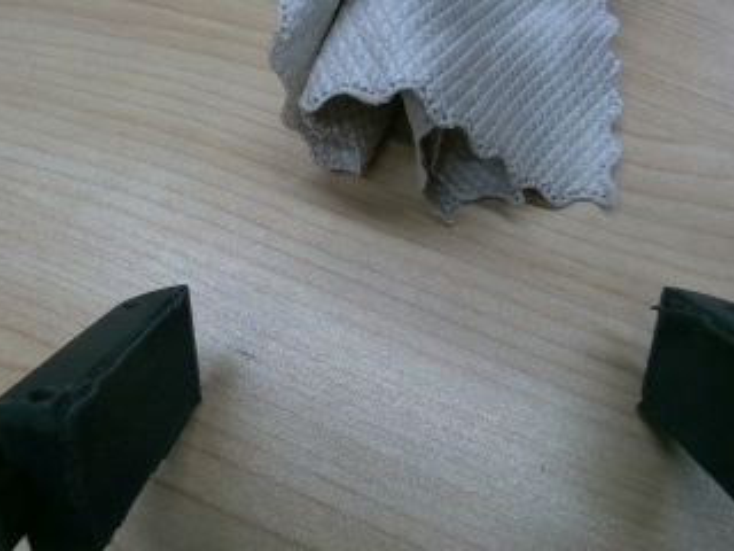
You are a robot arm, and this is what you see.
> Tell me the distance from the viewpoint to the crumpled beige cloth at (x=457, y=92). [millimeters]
About 96 mm
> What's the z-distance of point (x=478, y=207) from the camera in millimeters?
About 116 mm
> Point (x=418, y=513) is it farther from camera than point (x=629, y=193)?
No
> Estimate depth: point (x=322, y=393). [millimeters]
About 97 mm
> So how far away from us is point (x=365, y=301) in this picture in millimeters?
About 106 mm
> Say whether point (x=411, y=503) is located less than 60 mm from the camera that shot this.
No
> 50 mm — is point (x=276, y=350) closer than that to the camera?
No
